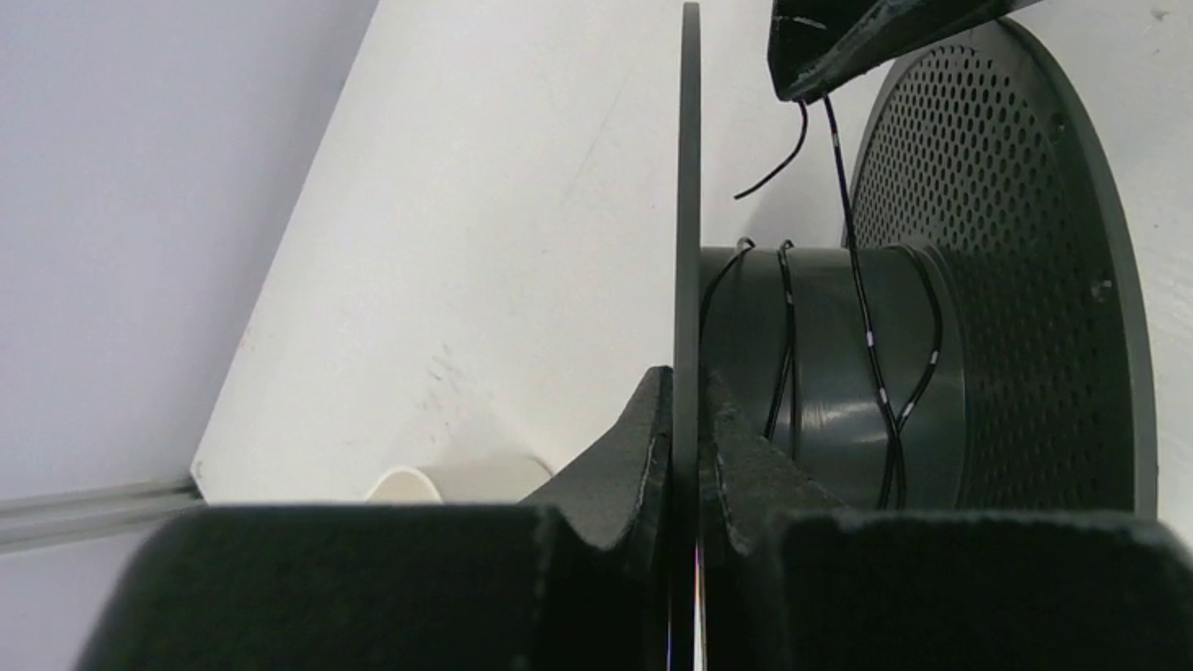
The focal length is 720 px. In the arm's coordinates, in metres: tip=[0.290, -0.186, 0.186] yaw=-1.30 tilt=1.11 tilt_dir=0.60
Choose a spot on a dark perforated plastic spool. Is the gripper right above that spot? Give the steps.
Dark perforated plastic spool: pixel (986, 183)
Where the gripper would land: (768, 403)
Offset right in the image ≈ 0.054 m
Offset up in the image ≈ 0.049 m
Image right, in the arm's axes = (cos(yaw), sin(yaw)) = (cos(-1.30), sin(-1.30)) = (0.267, -0.964)
Image up, in the arm's axes = (-sin(yaw), cos(yaw)) = (0.964, 0.267)
Move = offset right · image right + offset up · image up = 0.054 · (0.267, -0.964) + 0.049 · (0.964, 0.267) = (0.062, -0.039) m
New position = tip + move = (0.290, -0.186) + (0.062, -0.039) = (0.352, -0.225) m
Distance to move = √(0.062² + (-0.039)²) = 0.073 m
Lined up (within 0.02 m)? 0.073 ≥ 0.02, so no
